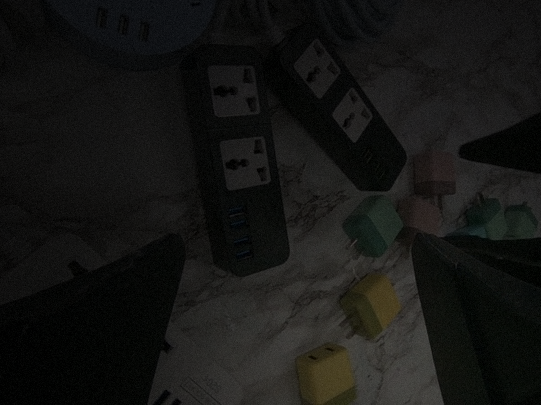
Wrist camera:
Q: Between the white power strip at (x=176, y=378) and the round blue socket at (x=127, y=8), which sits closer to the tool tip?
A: Closest is the white power strip.
